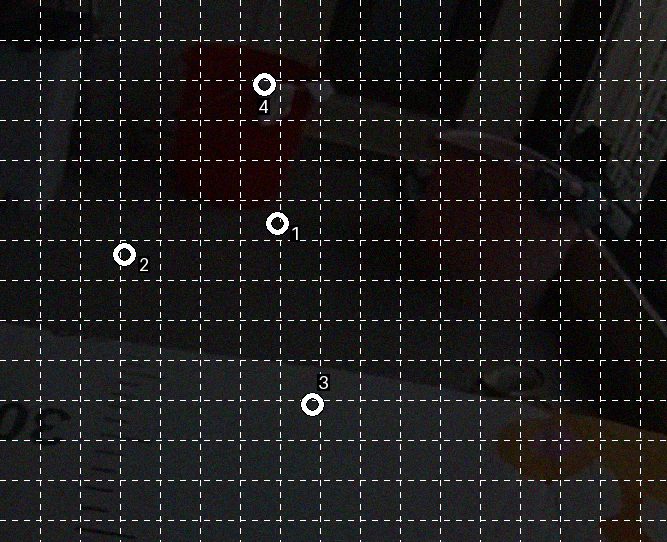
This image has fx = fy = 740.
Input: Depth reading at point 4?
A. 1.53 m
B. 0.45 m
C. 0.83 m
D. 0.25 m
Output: A
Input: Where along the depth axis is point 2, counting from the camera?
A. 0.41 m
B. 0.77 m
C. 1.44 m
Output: C
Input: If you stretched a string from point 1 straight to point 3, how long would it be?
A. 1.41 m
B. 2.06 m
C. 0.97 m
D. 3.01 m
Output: A
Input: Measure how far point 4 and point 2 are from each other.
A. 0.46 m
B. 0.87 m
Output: A
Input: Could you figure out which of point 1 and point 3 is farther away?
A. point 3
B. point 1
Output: B
